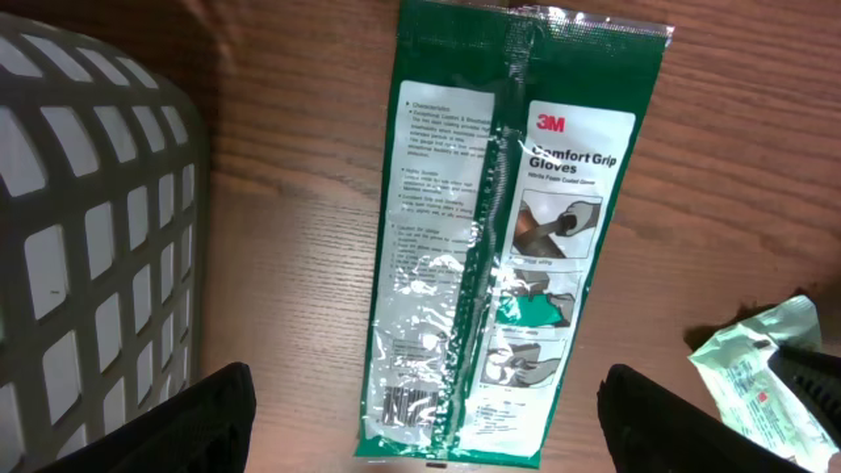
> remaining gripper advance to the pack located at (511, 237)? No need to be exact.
15 centimeters in the pointing direction.
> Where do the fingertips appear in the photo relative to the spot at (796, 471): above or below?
In the photo, the fingertips are above the spot at (796, 471).
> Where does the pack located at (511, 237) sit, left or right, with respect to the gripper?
Hmm, right.
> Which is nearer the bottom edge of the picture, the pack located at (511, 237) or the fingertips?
The fingertips are nearer the bottom of the picture than the pack located at (511, 237).
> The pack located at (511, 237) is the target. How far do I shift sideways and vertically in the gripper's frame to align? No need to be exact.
It's 5 centimeters right and 4 centimeters down.
